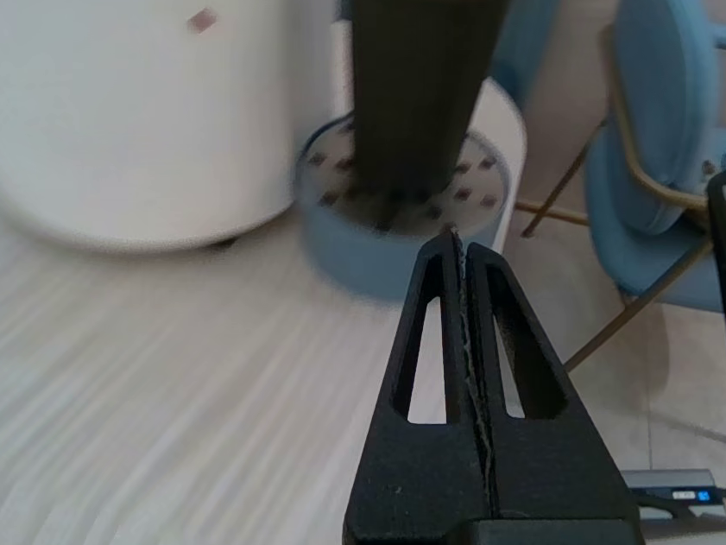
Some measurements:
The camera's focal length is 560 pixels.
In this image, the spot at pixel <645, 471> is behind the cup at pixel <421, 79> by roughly 75.2 centimetres.
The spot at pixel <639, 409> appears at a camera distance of 111.1 centimetres.
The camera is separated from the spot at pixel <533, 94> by 124.1 centimetres.
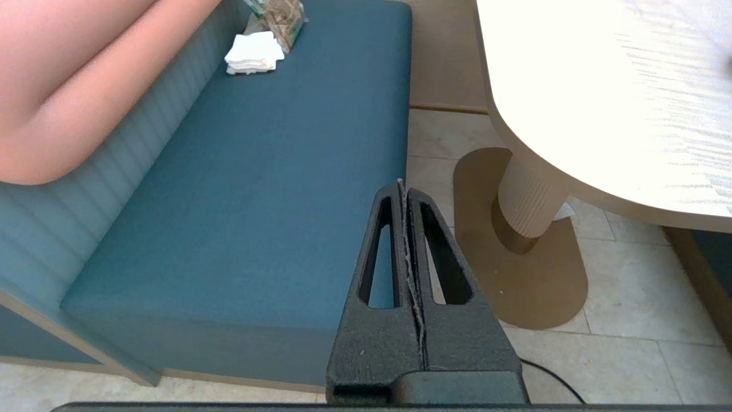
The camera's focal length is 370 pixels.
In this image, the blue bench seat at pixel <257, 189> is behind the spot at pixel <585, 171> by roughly 34.8 centimetres.
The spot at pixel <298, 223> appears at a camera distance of 63.9 centimetres.
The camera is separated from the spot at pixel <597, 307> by 105.0 centimetres.
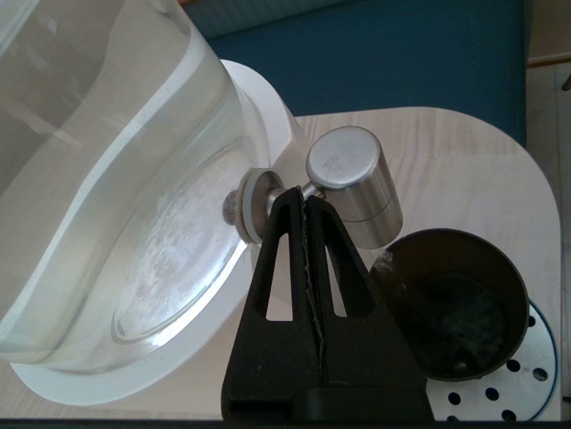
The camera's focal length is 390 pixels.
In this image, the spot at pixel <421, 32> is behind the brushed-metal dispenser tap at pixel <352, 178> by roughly 81.8 centimetres.
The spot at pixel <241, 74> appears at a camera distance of 22.1 centimetres.
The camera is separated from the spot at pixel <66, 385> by 17.0 centimetres.
